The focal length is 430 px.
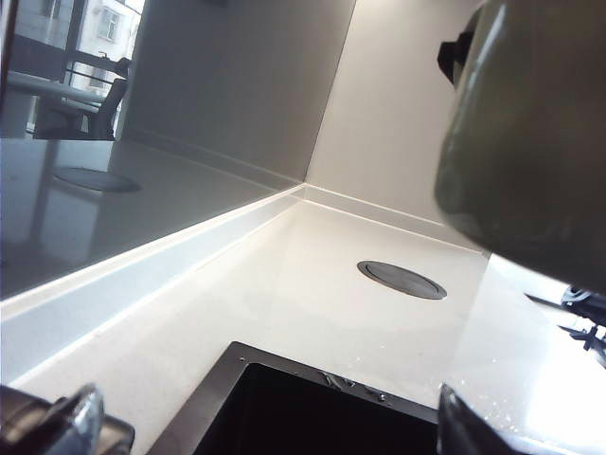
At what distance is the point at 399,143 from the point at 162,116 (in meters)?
0.943

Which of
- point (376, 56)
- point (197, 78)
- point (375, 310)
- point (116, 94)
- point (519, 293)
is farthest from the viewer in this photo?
point (376, 56)

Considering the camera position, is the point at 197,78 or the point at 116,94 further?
the point at 197,78

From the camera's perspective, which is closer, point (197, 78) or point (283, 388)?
point (283, 388)

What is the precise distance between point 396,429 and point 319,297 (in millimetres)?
244

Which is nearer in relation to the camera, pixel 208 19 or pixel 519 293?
pixel 208 19

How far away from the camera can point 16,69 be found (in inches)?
9.64

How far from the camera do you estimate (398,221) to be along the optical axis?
1.304 meters

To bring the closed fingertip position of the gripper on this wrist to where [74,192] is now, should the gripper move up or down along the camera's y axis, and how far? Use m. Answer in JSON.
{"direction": "up", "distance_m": 0.065}

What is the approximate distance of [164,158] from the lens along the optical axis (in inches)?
17.64

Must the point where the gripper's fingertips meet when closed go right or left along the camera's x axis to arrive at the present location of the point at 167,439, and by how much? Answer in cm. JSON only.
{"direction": "left", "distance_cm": 7.9}

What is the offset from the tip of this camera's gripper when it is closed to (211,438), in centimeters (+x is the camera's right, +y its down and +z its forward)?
(-5.6, 10.0, 18.8)

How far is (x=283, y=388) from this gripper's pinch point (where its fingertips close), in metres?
0.296

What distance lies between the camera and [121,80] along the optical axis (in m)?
0.344

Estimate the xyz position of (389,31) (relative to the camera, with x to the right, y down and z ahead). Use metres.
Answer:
(0.218, -0.548, 1.201)

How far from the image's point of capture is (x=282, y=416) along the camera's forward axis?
0.351 m

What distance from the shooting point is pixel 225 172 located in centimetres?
63.4

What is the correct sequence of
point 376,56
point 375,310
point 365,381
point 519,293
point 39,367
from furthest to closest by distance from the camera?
1. point 376,56
2. point 519,293
3. point 375,310
4. point 365,381
5. point 39,367

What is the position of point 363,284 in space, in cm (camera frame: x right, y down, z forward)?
(8.5, 9.2, 70.2)

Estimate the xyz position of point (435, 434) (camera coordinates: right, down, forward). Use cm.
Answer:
(10.3, 17.2, 36.0)

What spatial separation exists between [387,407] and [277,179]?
2.187 ft

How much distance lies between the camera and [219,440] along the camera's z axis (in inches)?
11.48

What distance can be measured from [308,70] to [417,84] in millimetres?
418

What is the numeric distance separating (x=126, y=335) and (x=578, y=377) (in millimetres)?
551

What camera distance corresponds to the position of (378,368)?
44.1 centimetres

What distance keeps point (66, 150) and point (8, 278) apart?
0.309 ft

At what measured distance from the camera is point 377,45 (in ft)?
3.981
